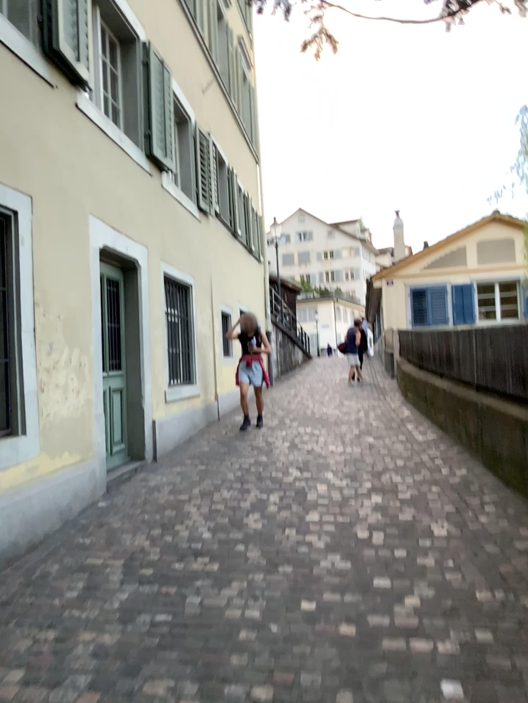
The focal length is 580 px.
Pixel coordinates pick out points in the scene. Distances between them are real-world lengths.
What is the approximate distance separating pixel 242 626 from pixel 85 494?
2244 mm

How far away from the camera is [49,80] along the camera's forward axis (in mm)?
4129

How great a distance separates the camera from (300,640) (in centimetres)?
258

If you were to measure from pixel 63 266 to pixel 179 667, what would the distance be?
291cm

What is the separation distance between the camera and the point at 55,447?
409cm

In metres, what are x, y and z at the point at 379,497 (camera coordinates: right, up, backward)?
(0.96, -1.27, -4.83)

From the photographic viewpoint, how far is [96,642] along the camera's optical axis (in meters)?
2.57

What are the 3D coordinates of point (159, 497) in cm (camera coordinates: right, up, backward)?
(-86, -128, -487)

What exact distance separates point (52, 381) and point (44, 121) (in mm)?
1817

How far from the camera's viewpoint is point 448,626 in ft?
8.47

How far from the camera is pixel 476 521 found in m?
4.01

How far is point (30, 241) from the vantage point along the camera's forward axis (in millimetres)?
3842

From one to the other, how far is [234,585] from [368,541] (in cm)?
113

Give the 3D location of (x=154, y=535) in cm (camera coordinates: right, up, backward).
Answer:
(-73, -128, -390)

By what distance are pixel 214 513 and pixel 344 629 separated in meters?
1.88

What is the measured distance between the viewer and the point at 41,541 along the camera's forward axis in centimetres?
379

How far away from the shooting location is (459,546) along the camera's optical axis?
140 inches
